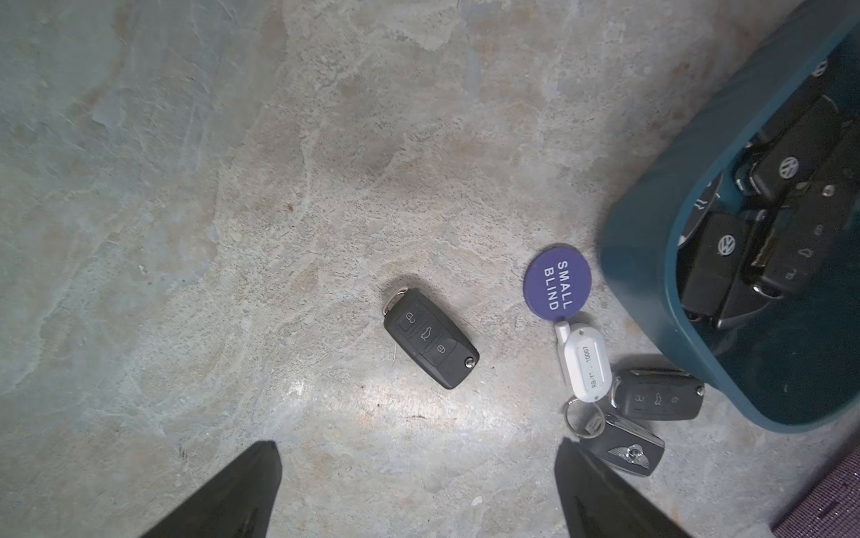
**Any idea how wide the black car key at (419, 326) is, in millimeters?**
About 32 mm.

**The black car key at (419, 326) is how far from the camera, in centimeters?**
Roughly 18.2 cm from the viewpoint.

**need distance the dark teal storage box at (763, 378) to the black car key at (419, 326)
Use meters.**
0.226 m

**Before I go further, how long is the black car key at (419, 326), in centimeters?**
It's about 6.5 cm long.

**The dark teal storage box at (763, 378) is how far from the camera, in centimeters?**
That's 19.4 cm.

